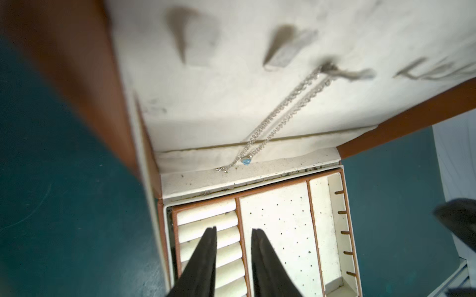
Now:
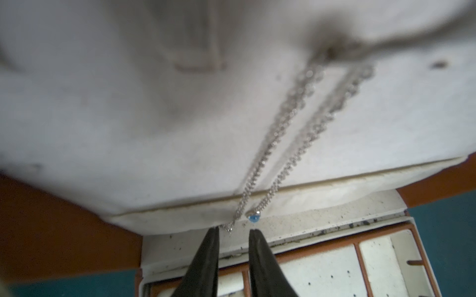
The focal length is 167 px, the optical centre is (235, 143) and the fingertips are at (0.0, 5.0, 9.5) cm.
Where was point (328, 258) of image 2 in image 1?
[290, 189]
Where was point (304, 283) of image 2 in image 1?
[274, 204]
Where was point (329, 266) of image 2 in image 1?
[290, 194]
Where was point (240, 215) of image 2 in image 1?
[238, 160]
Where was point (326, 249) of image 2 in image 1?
[289, 184]
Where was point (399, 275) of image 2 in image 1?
[329, 201]
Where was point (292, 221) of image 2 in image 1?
[269, 166]
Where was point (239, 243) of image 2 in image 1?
[232, 180]
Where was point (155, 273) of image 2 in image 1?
[172, 200]
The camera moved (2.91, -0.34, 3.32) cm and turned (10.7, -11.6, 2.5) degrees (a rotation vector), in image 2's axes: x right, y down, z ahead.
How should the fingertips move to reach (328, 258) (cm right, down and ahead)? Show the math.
Same point in image 1: (290, 189)
Lens distortion: small, but non-square pixels can throw off triangulation
Depth by eye: about 12.4 cm
Right of the camera: about 7.0 cm
Down from the camera: about 8.0 cm
From the fingertips = (right, down, depth) - fingertips = (7.0, 8.0, 12.4) - (0.0, 5.0, 9.5) = (7.0, 3.0, 2.9) cm
If I closed now, would that point be between the fingertips? no
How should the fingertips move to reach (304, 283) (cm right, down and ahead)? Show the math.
Same point in image 1: (274, 204)
Lens distortion: small
Corrected for the turn = (274, 204) rotated by (-10.7, 11.6, -2.5) degrees = (322, 246)
Parallax in y = 246 - 283 = -37 px
Pixels from centre = 246 - 143 = 103 px
Depth = (focal length * move down - pixels from centre * move ahead) / parallax = (167 * (-0.34) - 103 * 3.32) / (-37) = (-56.78 - 341.96) / (-37) = -398.74 / (-37) = 10.8 cm
Right of the camera: about 4.5 cm
Down from the camera: about 8.5 cm
From the fingertips = (right, down, depth) - fingertips = (4.5, 8.5, 10.8) - (0.0, 5.0, 9.5) = (4.5, 3.5, 1.3) cm
If I closed now, would that point be between the fingertips? no
